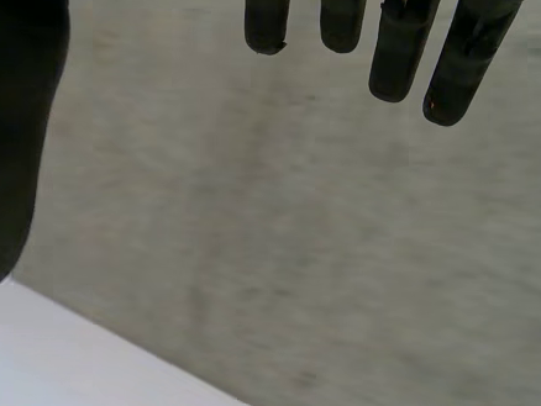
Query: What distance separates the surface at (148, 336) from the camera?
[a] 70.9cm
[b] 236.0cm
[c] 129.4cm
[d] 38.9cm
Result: a
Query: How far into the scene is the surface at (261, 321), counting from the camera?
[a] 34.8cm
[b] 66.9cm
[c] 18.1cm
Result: b
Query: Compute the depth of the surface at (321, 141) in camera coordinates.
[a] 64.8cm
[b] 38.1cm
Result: a
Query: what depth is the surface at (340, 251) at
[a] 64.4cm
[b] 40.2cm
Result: a
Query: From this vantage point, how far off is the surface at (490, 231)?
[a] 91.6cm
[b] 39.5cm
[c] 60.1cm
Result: c
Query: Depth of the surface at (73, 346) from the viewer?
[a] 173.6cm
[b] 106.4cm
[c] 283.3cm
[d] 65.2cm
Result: d
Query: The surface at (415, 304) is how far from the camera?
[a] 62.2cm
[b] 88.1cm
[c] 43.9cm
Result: a
